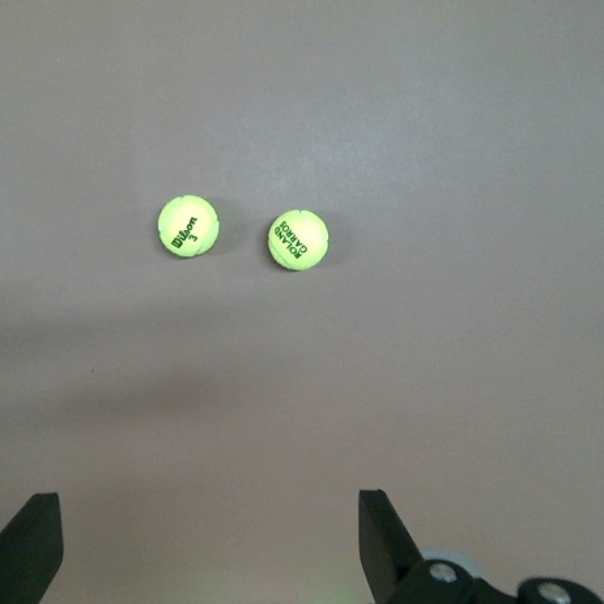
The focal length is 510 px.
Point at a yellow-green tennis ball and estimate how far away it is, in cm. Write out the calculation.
Position in the image: (190, 225)
Opposite edges: (188, 195), (188, 256)
Apparent size = 256 - 195 = 61 px
Real size ≈ 6.7 cm
Distance = focal length * real size / apparent size = 510 * 6.7 / 61 = 56.0 cm
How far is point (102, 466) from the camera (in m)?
0.663
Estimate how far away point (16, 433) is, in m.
0.654
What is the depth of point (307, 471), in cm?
66.6
